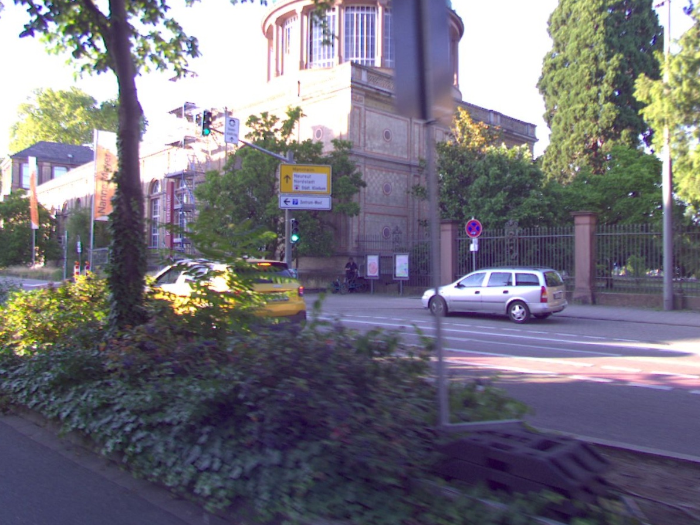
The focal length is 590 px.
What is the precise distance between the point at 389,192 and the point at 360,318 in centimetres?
1247

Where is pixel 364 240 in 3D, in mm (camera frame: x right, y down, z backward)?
(715, -1030, -28172)

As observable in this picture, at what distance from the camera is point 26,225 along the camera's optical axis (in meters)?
60.0

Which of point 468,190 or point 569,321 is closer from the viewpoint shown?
point 569,321

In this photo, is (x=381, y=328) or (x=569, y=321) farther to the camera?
(x=569, y=321)

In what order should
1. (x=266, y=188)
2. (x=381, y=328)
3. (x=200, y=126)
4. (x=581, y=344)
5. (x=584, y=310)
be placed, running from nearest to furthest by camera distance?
(x=581, y=344)
(x=381, y=328)
(x=584, y=310)
(x=266, y=188)
(x=200, y=126)

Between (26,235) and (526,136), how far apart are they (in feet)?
161

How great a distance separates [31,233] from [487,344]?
62.8 m

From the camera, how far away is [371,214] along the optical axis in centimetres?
2848

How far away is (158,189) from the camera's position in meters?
46.3

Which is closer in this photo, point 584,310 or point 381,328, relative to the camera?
point 381,328

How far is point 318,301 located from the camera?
4.34 metres

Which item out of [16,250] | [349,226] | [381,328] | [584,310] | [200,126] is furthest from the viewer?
[16,250]

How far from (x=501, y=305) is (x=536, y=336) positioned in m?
2.81

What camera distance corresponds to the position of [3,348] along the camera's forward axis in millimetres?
7603

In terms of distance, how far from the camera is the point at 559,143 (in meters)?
51.5

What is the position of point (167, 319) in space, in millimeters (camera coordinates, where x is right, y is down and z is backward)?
(-1870, 573, -6156)

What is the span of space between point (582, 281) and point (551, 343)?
29.6 ft

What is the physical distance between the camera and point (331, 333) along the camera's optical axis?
13135mm

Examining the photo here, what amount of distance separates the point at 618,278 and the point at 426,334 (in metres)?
9.30

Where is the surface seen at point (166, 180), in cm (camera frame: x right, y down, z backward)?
(-1140, -499, -3709)

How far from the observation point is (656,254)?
51.1m

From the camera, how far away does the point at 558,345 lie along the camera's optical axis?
11.6 m
